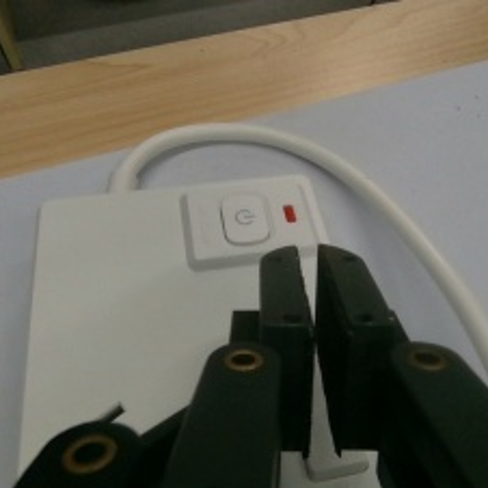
**Quick check: width of the white power button?
[A] 1.3 cm
[B] 2.3 cm**
A

**depth from camera for the white power button
[A] 6.9 cm
[B] 14.0 cm
[C] 3.4 cm**
B

**Tell me how far into the scene the small red light sits, measured from the camera.
[A] 14.3 cm
[B] 22.9 cm
[C] 36.7 cm**
A

